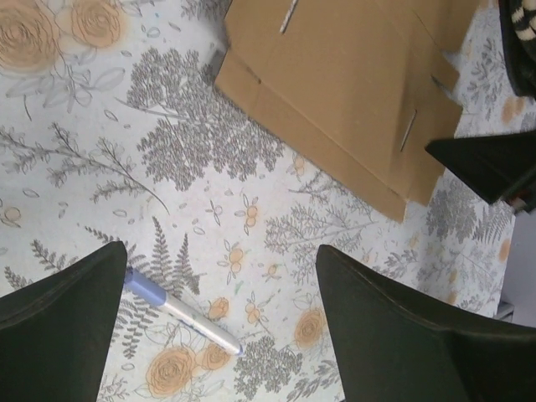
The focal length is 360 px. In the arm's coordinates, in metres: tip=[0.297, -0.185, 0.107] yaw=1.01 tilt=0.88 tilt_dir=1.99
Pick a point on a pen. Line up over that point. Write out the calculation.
Pen: at (138, 284)
Where the gripper would land: (136, 211)
Gap right in the image ≈ -0.003 m
Gap up in the image ≈ -0.046 m
Image right, in the arm's axes = (cos(yaw), sin(yaw)) = (cos(1.01), sin(1.01)) = (0.532, 0.847)
Image up, in the arm's axes = (-sin(yaw), cos(yaw)) = (-0.847, 0.532)
Move = gap right × image right + gap up × image up = -0.003 × (0.532, 0.847) + (-0.046) × (-0.847, 0.532) = (0.037, -0.027) m
Goal = tip + move = (0.297, -0.185) + (0.037, -0.027) = (0.334, -0.212) m
Distance to move = √(0.037² + (-0.027)²) = 0.046 m
Lined up before moving (within 0.02 m)? 0.046 ≥ 0.02, so no
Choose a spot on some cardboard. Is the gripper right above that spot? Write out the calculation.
Cardboard: at (331, 81)
Where the gripper would land: (136, 211)
Gap right in the image ≈ 0.175 m
Gap up in the image ≈ 0.094 m
Image right, in the arm's axes = (cos(yaw), sin(yaw)) = (cos(1.01), sin(1.01)) = (0.532, 0.847)
Image up, in the arm's axes = (-sin(yaw), cos(yaw)) = (-0.847, 0.532)
Move = gap right × image right + gap up × image up = 0.175 × (0.532, 0.847) + 0.094 × (-0.847, 0.532) = (0.013, 0.198) m
Goal = tip + move = (0.297, -0.185) + (0.013, 0.198) = (0.310, 0.013) m
Distance to move = √(0.013² + 0.198²) = 0.198 m
Lined up (within 0.02 m)? 0.198 ≥ 0.02, so no
